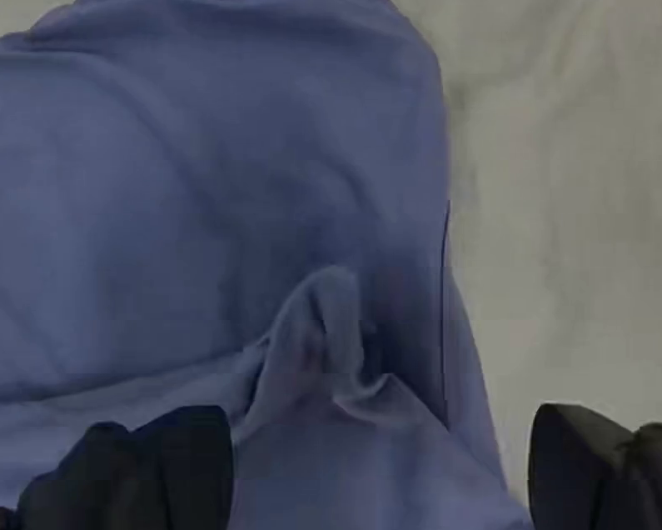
The point at 72,327 is how far from the camera?
The camera is 20.6 cm from the point at 72,327.
What's the distance to the point at 84,188 from the camera position?
Around 23.1 cm.
So which is further, the point at 72,206 or the point at 547,497?
My answer is the point at 72,206.
Which is the far one, the point at 307,179 or the point at 612,338?
The point at 307,179 is farther.
Compute the depth of the point at 334,337 in camera coordinates.
I'd estimate 16.5 cm.
